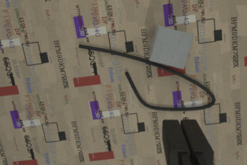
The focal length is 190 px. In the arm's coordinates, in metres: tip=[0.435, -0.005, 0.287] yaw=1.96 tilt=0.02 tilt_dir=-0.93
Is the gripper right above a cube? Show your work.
Cube: pixel (170, 47)
Going straight down, the gripper lands at: (157, 58)
Error right in the image ≈ 0.016 m
Error up in the image ≈ 0.027 m
Image right, in the arm's axes = (cos(yaw), sin(yaw)) = (cos(1.96), sin(1.96)) = (-0.379, 0.925)
Image up, in the arm's axes = (-sin(yaw), cos(yaw)) = (-0.925, -0.379)
Move = error right · image right + error up · image up = 0.016 · (-0.379, 0.925) + 0.027 · (-0.925, -0.379) = (-0.031, 0.005) m
Target = tip + move = (0.435, -0.005) + (-0.031, 0.005) = (0.404, 0.000) m
Length of the move = √((-0.031)² + 0.005²) = 0.031 m
Lined up (within 0.02 m)? 0.031 ≥ 0.02, so no
